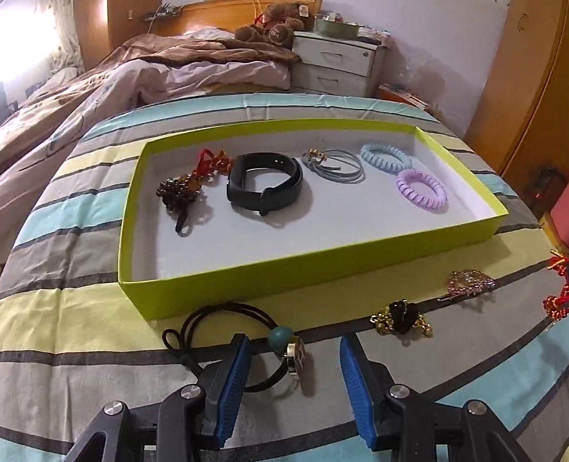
The surface at (449, 238) from the surface at (72, 239), distance?
Answer:
Around 0.272 meters
As seen in the photo, which lies farther from the camera: the surface at (140, 400) or the surface at (72, 239)?
Answer:
The surface at (72, 239)
Taking depth into account, what's the distance between the surface at (140, 400) and the surface at (274, 224)?
Answer:
Around 0.132 meters
The surface at (274, 224): less than 0.3 meters from camera?
Answer:
Yep
How far back from the lens is the surface at (118, 370)?
Answer:
Around 0.103 meters
What distance separates the surface at (118, 370) from the surface at (251, 437)?
Answer:
Around 0.075 meters
Can you see whether the surface at (130, 358) or the surface at (449, 238) is farther from the camera?
Answer:
The surface at (449, 238)
How far off is the surface at (251, 437) from whoever took this picture?
Answer:
Around 0.089 meters
